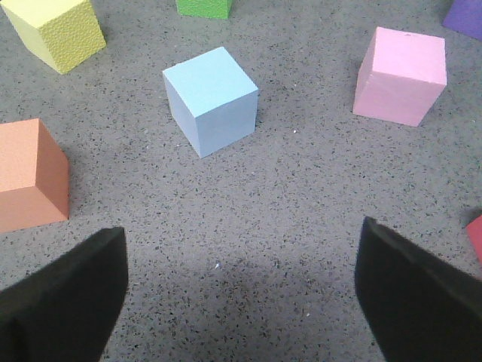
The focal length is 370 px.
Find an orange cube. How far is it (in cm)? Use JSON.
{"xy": [34, 164], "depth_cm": 26.3}
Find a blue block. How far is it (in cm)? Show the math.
Pixel: (212, 93)
Opposite edges: (192, 58), (234, 140)
Apparent size = √((234 − 192)² + (140 − 58)²) = 92 px
True size ≈ 8.1 cm
Depth = focal length × true size / apparent size = 370 × 8.1 / 92 = 32.6 cm
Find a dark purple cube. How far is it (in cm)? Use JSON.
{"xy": [464, 16], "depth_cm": 42.1}
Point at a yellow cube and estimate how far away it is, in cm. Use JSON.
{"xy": [59, 30], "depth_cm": 35.8}
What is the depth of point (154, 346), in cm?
25.9
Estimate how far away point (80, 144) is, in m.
0.345
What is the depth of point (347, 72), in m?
0.399
